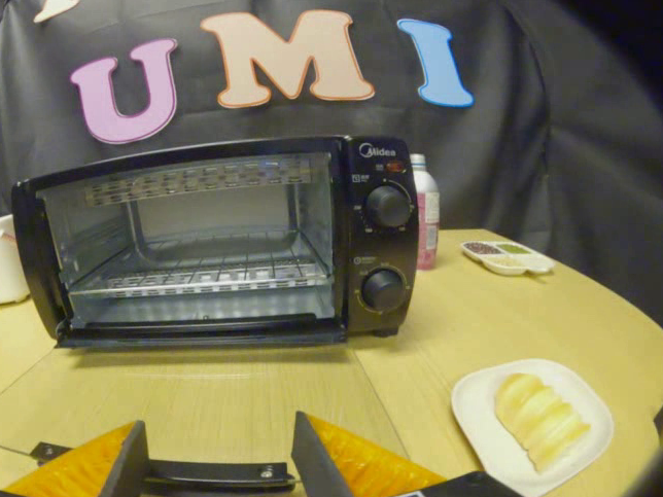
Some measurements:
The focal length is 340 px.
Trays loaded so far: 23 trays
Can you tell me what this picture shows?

A black toaster oven with its door open sits on a light wooden table, with a plate of bread, a divided dish and a bottle nearby and colorful letters on a dark cloth behind it.

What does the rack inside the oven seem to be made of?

Metal wire

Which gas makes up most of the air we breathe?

Nitrogen makes up most of the air we breathe.

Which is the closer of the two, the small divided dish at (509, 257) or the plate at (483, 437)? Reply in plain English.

The plate sits closer.

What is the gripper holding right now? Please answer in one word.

Nothing

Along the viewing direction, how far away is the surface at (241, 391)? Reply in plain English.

Looks like 231 mm.

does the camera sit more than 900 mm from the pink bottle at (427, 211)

Nope

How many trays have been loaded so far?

So far, 23 trays have been loaded.

